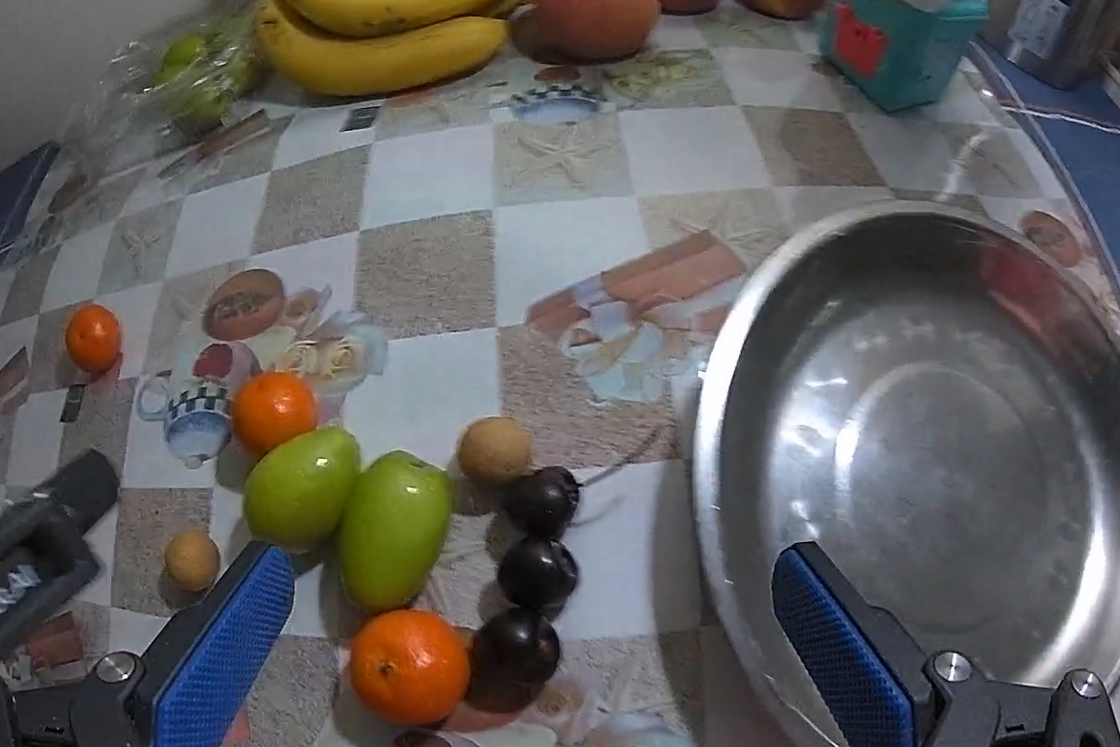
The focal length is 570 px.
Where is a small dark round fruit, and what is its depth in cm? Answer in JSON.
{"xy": [540, 572], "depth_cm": 17.1}
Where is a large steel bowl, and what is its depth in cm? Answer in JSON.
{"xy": [919, 401], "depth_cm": 19.3}
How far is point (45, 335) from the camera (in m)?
0.280
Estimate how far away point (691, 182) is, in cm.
24.7
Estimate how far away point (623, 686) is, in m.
0.172
